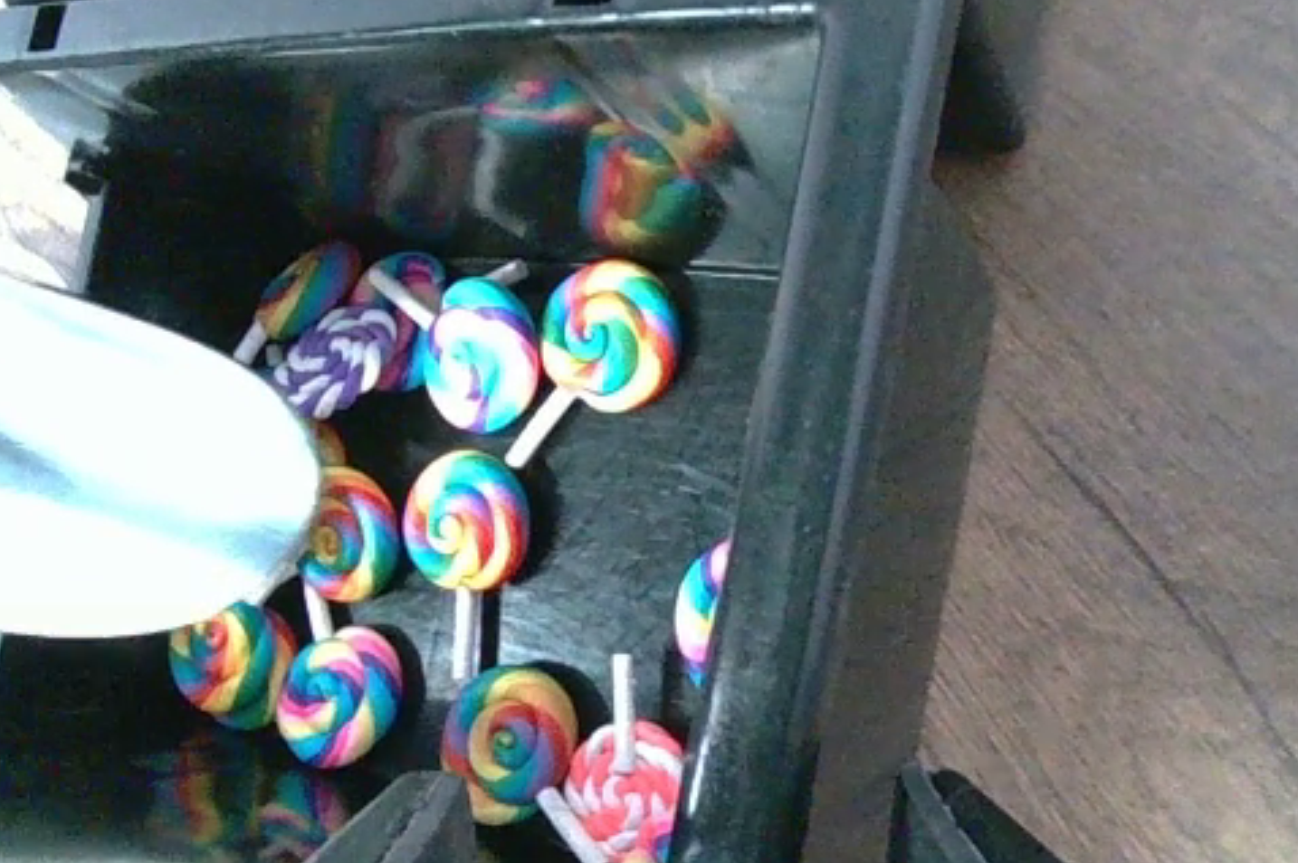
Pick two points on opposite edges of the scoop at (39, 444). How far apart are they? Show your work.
Physical span ≈ 5.3 cm
Edges: (2, 628), (69, 296)
Span in pixels = √((69 − 2)² + (628 − 296)²) = 339 px
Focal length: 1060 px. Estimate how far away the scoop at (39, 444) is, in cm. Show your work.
Distance = focal length × physical span ÷ span in pixels = 1060 × 5.3 ÷ 339 = 16.6 cm
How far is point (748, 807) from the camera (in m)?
0.081
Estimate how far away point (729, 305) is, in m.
0.174
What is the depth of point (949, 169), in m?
0.164
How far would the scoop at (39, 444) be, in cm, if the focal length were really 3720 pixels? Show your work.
Distance = focal length × physical span ÷ span in pixels = 3720 × 5.3 ÷ 339 = 58.2 cm
